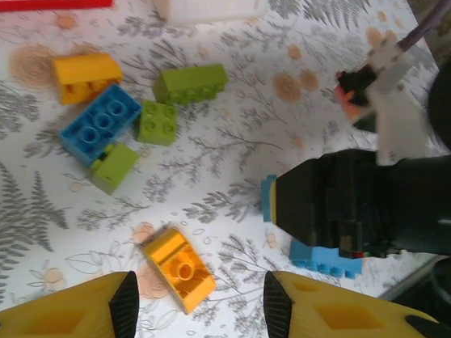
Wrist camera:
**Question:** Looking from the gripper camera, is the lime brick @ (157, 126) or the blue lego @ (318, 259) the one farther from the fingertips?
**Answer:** the blue lego

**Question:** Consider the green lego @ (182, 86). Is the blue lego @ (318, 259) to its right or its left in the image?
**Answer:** right

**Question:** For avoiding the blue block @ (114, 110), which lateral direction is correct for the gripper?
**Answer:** right

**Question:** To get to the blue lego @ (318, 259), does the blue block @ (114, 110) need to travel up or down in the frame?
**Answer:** down

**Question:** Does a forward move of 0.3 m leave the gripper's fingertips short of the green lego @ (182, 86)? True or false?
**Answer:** false

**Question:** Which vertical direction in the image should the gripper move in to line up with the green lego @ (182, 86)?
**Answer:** up

